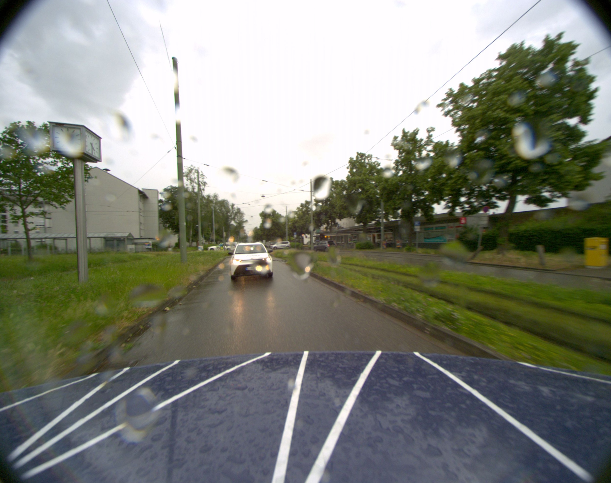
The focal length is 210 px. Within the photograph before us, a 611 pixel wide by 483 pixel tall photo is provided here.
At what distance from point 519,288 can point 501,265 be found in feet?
23.5

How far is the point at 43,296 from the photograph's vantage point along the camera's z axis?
5.01 metres

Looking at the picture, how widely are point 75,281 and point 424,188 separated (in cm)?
2158

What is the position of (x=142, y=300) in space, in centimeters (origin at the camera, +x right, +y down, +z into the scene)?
(-392, 134, 513)

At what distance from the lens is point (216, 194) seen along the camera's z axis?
6560 centimetres

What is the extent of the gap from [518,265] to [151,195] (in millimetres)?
56415

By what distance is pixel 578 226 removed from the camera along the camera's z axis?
45.7 ft

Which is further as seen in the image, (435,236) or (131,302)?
(435,236)

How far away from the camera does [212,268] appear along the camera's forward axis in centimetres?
1270

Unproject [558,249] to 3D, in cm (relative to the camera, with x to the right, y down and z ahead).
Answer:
(1689, 40, 1439)

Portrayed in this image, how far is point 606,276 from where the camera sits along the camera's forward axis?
8244 mm

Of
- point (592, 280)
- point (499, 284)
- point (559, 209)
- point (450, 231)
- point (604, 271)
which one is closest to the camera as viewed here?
point (499, 284)

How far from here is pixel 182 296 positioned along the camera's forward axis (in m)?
6.75

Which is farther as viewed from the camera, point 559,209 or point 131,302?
point 559,209

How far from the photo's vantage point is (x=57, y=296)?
16.4 feet

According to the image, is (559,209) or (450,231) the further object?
(450,231)

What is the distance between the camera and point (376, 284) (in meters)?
7.06

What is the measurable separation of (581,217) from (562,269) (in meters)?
8.96

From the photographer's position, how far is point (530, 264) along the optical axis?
11.1m

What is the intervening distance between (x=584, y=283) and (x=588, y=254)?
128 inches

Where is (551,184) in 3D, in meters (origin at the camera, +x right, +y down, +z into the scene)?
(12.59, -3.05, 11.05)

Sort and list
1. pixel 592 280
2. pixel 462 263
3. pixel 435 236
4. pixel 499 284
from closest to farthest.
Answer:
pixel 499 284, pixel 592 280, pixel 462 263, pixel 435 236

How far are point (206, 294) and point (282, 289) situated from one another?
2498 millimetres
